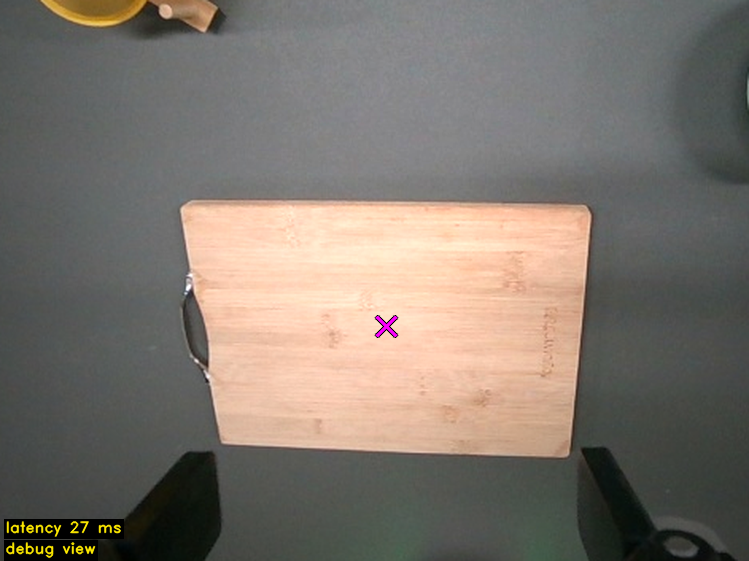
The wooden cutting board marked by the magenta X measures 325 mm across.
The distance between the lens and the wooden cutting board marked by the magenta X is 526 mm.
